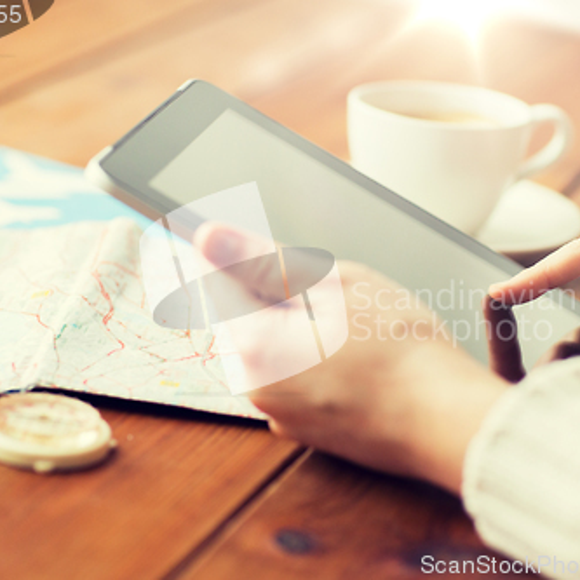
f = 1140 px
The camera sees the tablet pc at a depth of 483mm.
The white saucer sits 606mm from the camera.
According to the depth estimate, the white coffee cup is 558mm from the camera.
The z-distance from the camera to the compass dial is 417mm.
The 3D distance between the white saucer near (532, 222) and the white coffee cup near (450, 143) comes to 77mm.
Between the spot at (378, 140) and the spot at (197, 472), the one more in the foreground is the spot at (197, 472).
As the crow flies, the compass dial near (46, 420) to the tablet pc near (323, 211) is 145mm.
